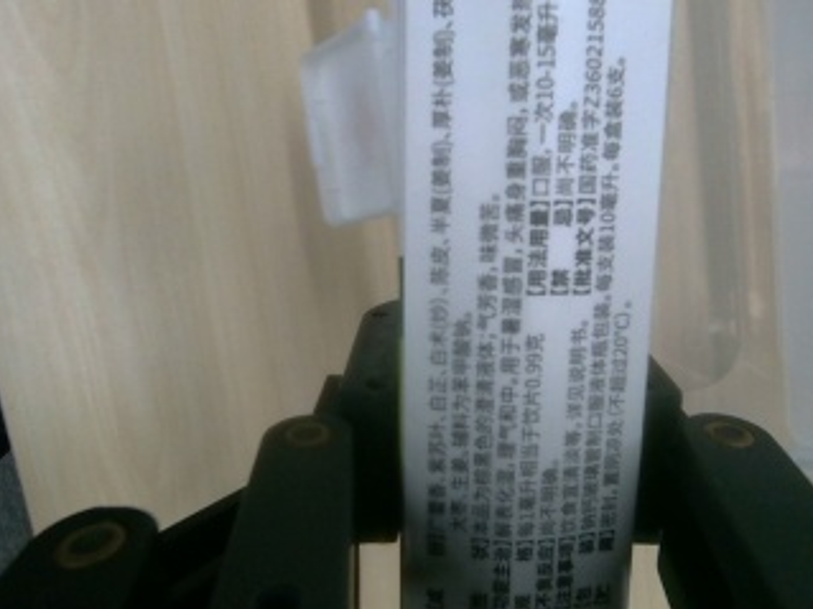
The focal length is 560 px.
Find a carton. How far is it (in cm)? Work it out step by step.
Position in the image: (531, 256)
Opposite edges: (403, 305), (651, 305)
Span in pixels = 651 - 403 = 248 px
Real span ≈ 3.1 cm
Distance = focal length * real span / span in pixels = 560 * 3.1 / 248 = 7.0 cm
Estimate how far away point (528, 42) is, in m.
0.06
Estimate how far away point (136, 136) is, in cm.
26.6
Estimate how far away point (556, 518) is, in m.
0.07
